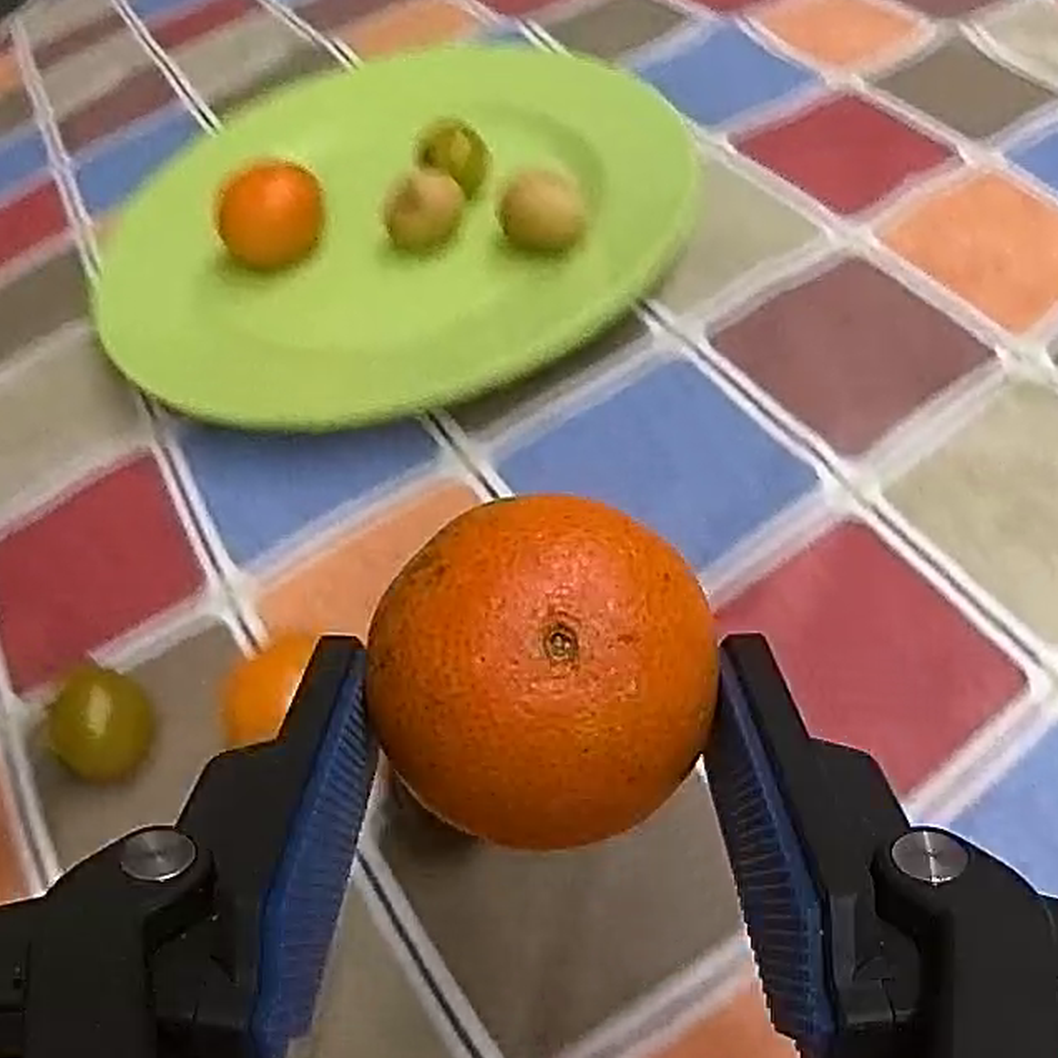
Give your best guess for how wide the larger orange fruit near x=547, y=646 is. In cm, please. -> 3.7cm
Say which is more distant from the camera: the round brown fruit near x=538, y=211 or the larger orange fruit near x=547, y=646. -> the round brown fruit
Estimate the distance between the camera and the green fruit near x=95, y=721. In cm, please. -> 21.7cm
